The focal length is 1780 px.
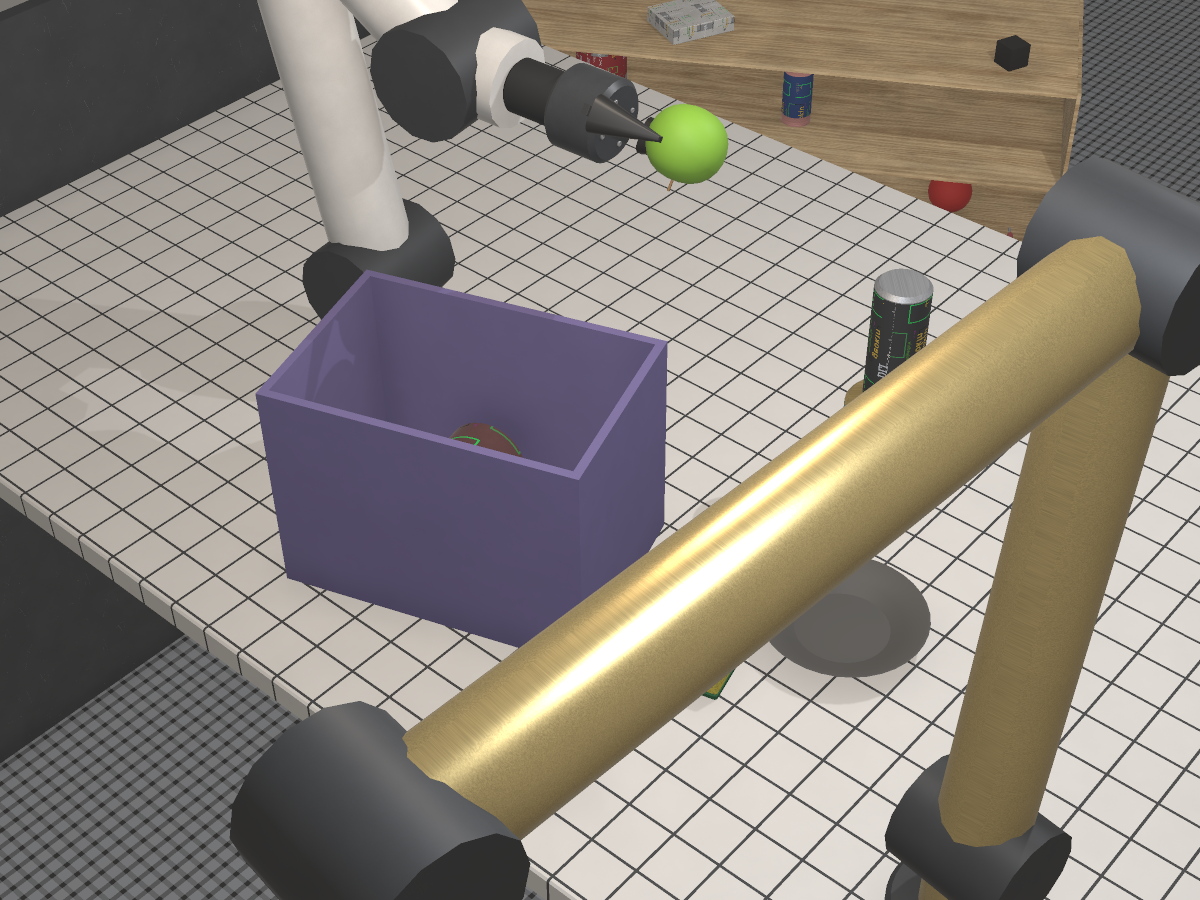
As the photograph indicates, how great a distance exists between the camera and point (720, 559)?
2.741 ft

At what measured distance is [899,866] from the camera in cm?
136.9

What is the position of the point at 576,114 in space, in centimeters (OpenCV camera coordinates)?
(-2.0, -28.9, 153.8)

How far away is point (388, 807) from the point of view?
0.744 metres

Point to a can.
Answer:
[896, 321]

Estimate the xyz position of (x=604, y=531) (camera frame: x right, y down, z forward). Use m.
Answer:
(0.004, 0.070, 1.535)

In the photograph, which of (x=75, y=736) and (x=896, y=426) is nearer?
(x=896, y=426)

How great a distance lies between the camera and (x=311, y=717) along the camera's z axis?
782 millimetres

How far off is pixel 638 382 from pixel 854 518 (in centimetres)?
67.7

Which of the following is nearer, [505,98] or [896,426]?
[896,426]

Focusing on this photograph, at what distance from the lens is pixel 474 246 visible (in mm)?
2084

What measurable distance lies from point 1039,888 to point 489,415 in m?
0.691

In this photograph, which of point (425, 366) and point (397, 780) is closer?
point (397, 780)

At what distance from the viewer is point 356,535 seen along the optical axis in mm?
1586

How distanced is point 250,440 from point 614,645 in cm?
107.9

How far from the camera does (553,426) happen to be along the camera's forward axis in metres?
1.681

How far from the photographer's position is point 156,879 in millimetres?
2387

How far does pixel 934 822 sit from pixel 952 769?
2.08 inches
